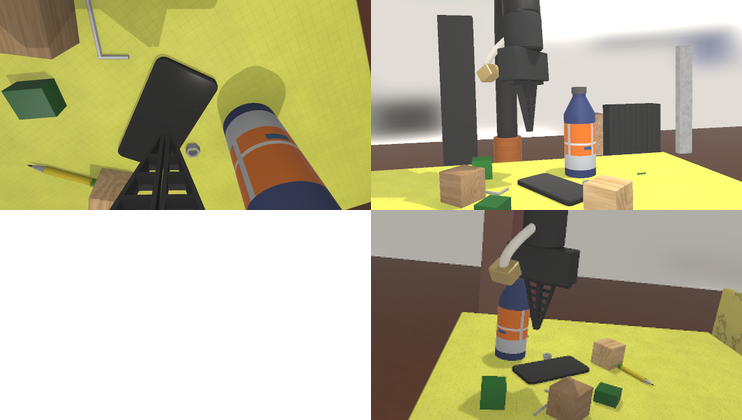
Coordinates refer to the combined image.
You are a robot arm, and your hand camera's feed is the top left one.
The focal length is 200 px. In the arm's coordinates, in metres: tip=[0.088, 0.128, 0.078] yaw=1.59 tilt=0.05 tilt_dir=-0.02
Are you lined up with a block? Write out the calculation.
Block: pixel (37, 27)
Spot straight below the gripper: (172, 80)
Gap right in the image ≈ -0.086 m
Gap up in the image ≈ 0.057 m
Image right, in the arm's axes = (cos(yaw), sin(yaw)) = (cos(1.59), sin(1.59)) = (-0.019, 1.000)
Image up, in the arm's axes = (-sin(yaw), cos(yaw)) = (-1.000, -0.019)
Move = gap right * image right + gap up * image up = -0.086 * (-0.019, 1.000) + 0.057 * (-1.000, -0.019) = (-0.055, -0.087) m
Goal = tip + move = (0.088, 0.128) + (-0.055, -0.087) = (0.033, 0.041) m
Length of the move = sqrt((-0.055)^2 + (-0.087)^2) = 0.103 m
Lined up (within 0.02 m)? 0.103 >= 0.02, so no
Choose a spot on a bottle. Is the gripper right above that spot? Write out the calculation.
Bottle: pixel (271, 163)
Spot straight below the gripper: (172, 80)
Gap right in the image ≈ 0.077 m
Gap up in the image ≈ -0.033 m
Image right, in the arm's axes = (cos(yaw), sin(yaw)) = (cos(1.59), sin(1.59)) = (-0.019, 1.000)
Image up, in the arm's axes = (-sin(yaw), cos(yaw)) = (-1.000, -0.019)
Move = gap right * image right + gap up * image up = 0.077 * (-0.019, 1.000) + (-0.033) * (-1.000, -0.019) = (0.032, 0.078) m
Goal = tip + move = (0.088, 0.128) + (0.032, 0.078) = (0.120, 0.206) m
Length of the move = sqrt(0.032^2 + 0.078^2) = 0.084 m
Lined up (within 0.02 m)? 0.084 >= 0.02, so no
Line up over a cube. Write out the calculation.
Cube: pixel (108, 189)
Spot straight below the gripper: (172, 80)
Gap right in the image ≈ -0.084 m
Gap up in the image ≈ -0.136 m
Image right, in the arm's axes = (cos(yaw), sin(yaw)) = (cos(1.59), sin(1.59)) = (-0.019, 1.000)
Image up, in the arm's axes = (-sin(yaw), cos(yaw)) = (-1.000, -0.019)
Move = gap right * image right + gap up * image up = -0.084 * (-0.019, 1.000) + (-0.136) * (-1.000, -0.019) = (0.138, -0.081) m
Goal = tip + move = (0.088, 0.128) + (0.138, -0.081) = (0.226, 0.047) m
Length of the move = sqrt(0.138^2 + (-0.081)^2) = 0.160 m
Lined up already (within 0.02 m)? 0.160 >= 0.02, so no
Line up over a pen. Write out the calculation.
Pen: pixel (65, 174)
Spot straight below the gripper: (172, 80)
Gap right in the image ≈ -0.148 m
Gap up in the image ≈ -0.138 m
Image right, in the arm's axes = (cos(yaw), sin(yaw)) = (cos(1.59), sin(1.59)) = (-0.019, 1.000)
Image up, in the arm's axes = (-sin(yaw), cos(yaw)) = (-1.000, -0.019)
Move = gap right * image right + gap up * image up = -0.148 * (-0.019, 1.000) + (-0.138) * (-1.000, -0.019) = (0.141, -0.145) m
Goal = tip + move = (0.088, 0.128) + (0.141, -0.145) = (0.229, -0.017) m
Length of the move = sqrt(0.141^2 + (-0.145)^2) = 0.202 m
Lined up already (within 0.02 m)? 0.202 >= 0.02, so no
